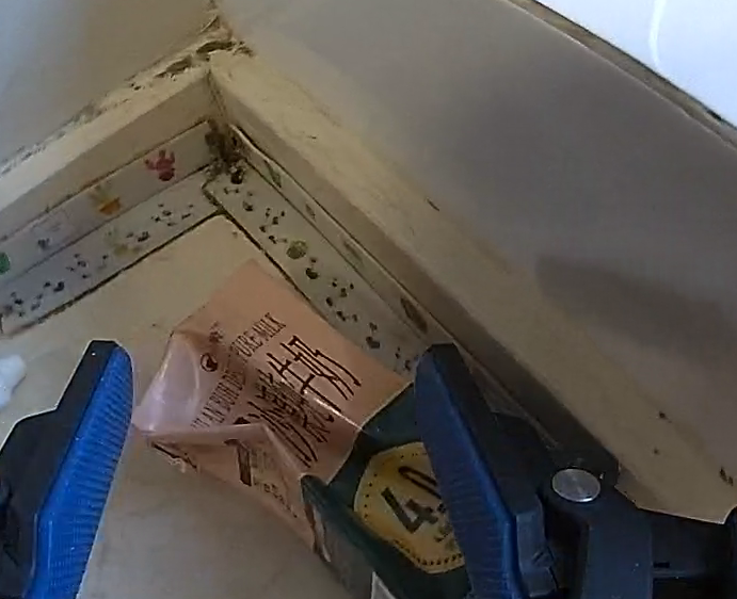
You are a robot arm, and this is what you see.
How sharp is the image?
The image is somewhat soft and grainy, though the main shapes are clear.

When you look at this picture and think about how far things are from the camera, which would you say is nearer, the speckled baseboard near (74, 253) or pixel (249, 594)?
Pixel (249, 594)

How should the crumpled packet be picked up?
Pinch it gently, without squeezing hard.

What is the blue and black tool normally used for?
It is used for gripping and picking up objects.

